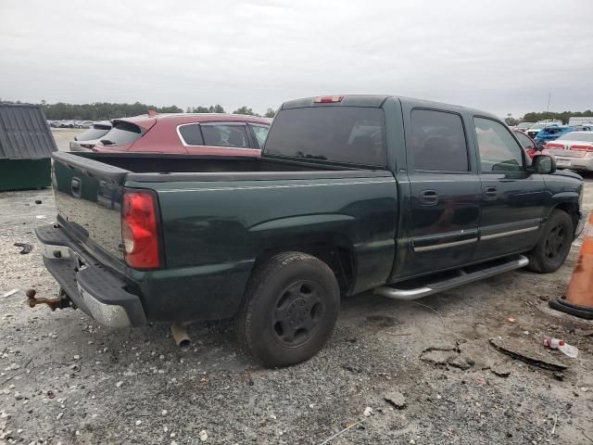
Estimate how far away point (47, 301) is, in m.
3.156
